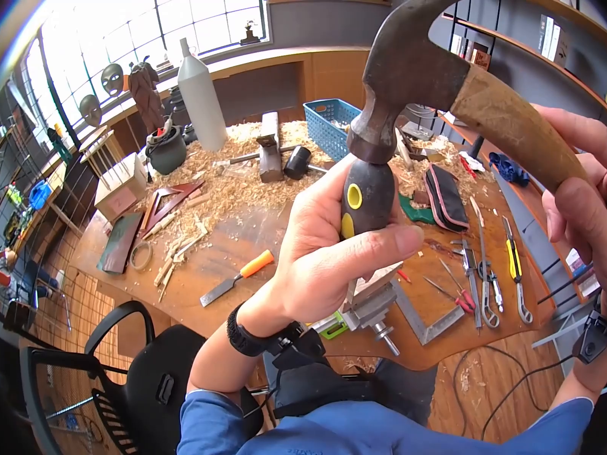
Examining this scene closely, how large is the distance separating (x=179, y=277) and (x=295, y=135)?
1.848ft

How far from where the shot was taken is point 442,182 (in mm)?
545

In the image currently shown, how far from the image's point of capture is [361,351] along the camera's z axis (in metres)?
0.39

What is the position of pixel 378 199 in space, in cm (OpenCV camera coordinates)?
(3.7, -1.5, 11.2)

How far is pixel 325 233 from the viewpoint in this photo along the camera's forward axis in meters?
0.14

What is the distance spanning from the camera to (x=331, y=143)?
2.066 feet

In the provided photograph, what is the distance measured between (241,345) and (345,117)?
2.464ft

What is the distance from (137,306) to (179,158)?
51.8 centimetres

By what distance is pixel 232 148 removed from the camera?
0.78 m

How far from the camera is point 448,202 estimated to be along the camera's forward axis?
505 mm

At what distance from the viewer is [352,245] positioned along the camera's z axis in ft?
0.40

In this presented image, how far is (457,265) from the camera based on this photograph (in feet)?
1.55

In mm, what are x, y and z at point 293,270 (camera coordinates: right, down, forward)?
(-6, 25, 137)

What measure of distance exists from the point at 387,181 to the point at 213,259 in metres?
0.51

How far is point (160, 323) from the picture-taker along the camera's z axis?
636 mm

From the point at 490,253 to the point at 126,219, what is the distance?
3.779 feet

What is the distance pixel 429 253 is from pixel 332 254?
0.48 m

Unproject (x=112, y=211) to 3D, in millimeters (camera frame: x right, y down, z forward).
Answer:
(-698, -65, 633)
